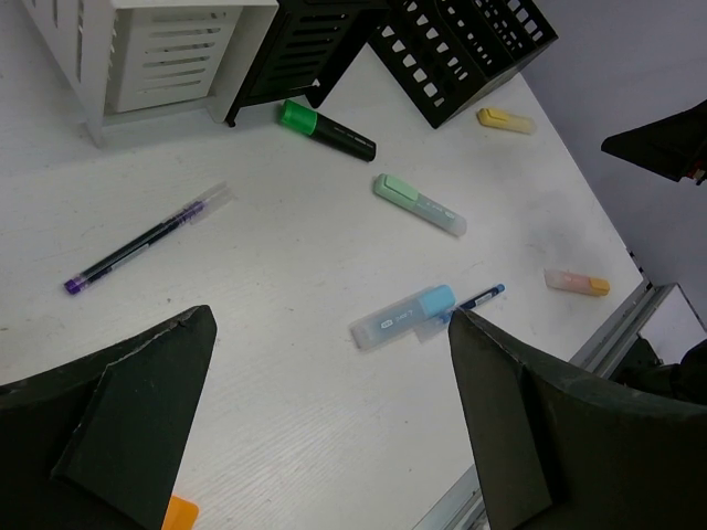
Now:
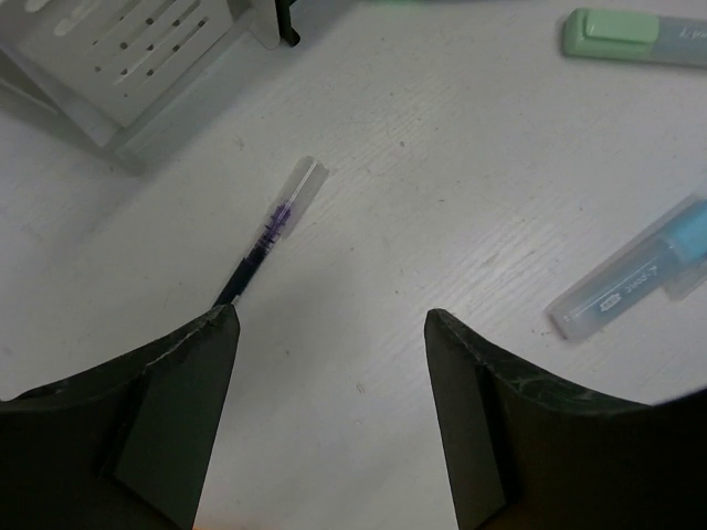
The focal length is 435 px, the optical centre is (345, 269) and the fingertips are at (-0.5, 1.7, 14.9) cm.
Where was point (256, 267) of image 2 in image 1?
[169, 231]
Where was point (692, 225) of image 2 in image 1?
[431, 294]
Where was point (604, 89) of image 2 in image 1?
[391, 216]
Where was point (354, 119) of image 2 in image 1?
[255, 177]
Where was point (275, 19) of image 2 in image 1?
[228, 108]
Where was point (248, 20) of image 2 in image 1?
[208, 102]
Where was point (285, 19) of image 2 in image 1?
[234, 109]
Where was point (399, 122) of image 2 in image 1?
[282, 189]
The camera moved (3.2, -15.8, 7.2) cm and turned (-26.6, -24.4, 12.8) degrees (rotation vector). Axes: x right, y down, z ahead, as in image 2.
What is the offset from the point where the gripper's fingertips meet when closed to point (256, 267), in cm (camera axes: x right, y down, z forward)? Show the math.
In image 1: (169, 231)
Lens distortion: small
Corrected for the turn = (169, 231) rotated by (26.6, 24.4, -12.8) degrees = (326, 38)
Disparity in y = 38 − 267 = -229 px
Pixels from centre = 38 − 269 = -231 px
Depth = (focal length × move down − pixels from centre × move ahead) ÷ disparity = (435 × (-15.8) − (-231) × 7.2) ÷ (-229) = (-6873 − (-1663.2)) ÷ (-229) = -5209.8 ÷ (-229) = 22.8 cm
Right of the camera = (x − centre x) × depth ÷ focal length = (256 − 345) × 22.8 ÷ 435 = -4.7 cm
Down from the camera = (y − centre y) × depth ÷ focal length = (267 − 269) × 22.8 ÷ 435 = -0.1 cm
Offset = (right, down, depth) − fingertips = (-4.7, -0.1, 22.8) − (-0.5, 1.7, 14.9) = (-4.2, -1.8, 7.9) cm
Between the fingers? no
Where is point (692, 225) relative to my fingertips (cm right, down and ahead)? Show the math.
In image 1: (431, 294)
Lens distortion: small
Corrected for the turn = (431, 294) rotated by (26.6, 24.4, -12.8) degrees = (660, 7)
Disparity in y = 7 − 225 = -218 px
Pixels from centre = 7 − 269 = -262 px
Depth = (focal length × move down − pixels from centre × move ahead) ÷ disparity = (435 × (-15.8) − (-262) × 7.2) ÷ (-218) = (-6873 − (-1886.4)) ÷ (-218) = -4986.6 ÷ (-218) = 22.9 cm
Right of the camera ≈ 18.5 cm
Down from the camera ≈ -2.3 cm
Offset = (right, down, depth) − fingertips = (18.5, -2.3, 22.9) − (-0.5, 1.7, 14.9) = (19.0, -4.0, 8.0) cm
Between the fingers? no
